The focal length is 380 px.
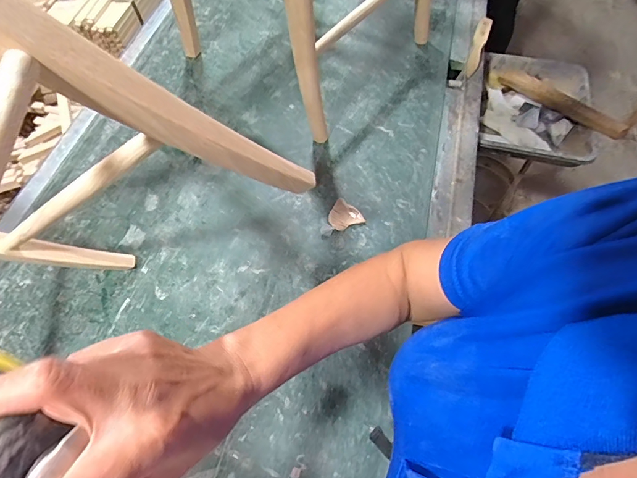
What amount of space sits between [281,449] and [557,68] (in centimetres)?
121.1

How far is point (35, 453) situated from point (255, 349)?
0.130 metres

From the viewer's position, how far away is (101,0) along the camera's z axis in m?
1.363

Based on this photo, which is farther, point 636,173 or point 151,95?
point 636,173

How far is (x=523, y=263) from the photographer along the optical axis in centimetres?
24.4

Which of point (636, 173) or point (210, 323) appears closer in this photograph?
point (210, 323)

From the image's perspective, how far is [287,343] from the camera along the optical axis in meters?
0.279

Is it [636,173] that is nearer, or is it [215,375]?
[215,375]

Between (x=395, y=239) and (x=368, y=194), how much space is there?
4.48 inches

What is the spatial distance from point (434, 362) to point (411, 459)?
6.9 centimetres

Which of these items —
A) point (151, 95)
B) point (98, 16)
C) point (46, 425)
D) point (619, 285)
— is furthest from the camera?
point (98, 16)

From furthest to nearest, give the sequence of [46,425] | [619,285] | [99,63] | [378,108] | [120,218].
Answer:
[378,108] > [120,218] > [99,63] > [619,285] > [46,425]

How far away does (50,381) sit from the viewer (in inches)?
6.26

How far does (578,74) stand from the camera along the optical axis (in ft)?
3.489

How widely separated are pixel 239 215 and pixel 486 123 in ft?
2.260

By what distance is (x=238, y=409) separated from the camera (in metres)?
0.239

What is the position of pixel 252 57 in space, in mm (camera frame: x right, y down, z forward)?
(-169, -467, 992)

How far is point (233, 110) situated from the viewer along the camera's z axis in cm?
90.3

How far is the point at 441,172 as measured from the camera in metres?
0.823

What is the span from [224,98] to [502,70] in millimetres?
795

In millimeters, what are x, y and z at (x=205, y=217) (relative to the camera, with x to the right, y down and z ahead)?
(-226, -44, 773)

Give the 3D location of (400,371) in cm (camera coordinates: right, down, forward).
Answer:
(6.6, 10.6, 30.9)

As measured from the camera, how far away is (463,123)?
89.2 centimetres
